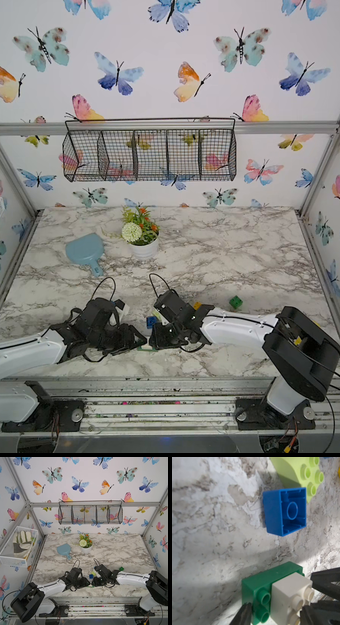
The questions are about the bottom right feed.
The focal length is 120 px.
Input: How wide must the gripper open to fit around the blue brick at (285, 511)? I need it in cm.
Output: The blue brick at (285, 511) measures 4 centimeters across.
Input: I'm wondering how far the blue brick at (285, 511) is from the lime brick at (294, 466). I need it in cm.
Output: The direct distance between the lime brick at (294, 466) and the blue brick at (285, 511) works out to 3 centimeters.
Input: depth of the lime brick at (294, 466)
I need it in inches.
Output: The lime brick at (294, 466) sits 4 inches from the camera.
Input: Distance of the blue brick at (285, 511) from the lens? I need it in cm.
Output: From the viewpoint of this photo, the blue brick at (285, 511) is 9 centimeters away.
